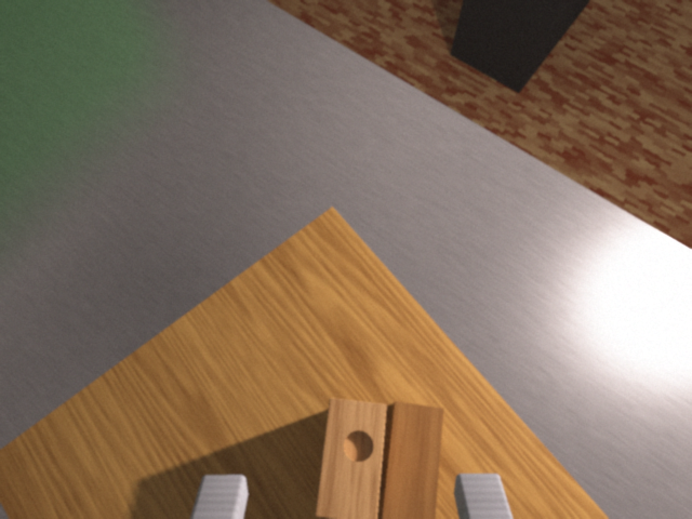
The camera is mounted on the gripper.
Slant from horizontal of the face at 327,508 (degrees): 0
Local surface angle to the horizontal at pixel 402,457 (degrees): 0
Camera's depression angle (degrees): 70
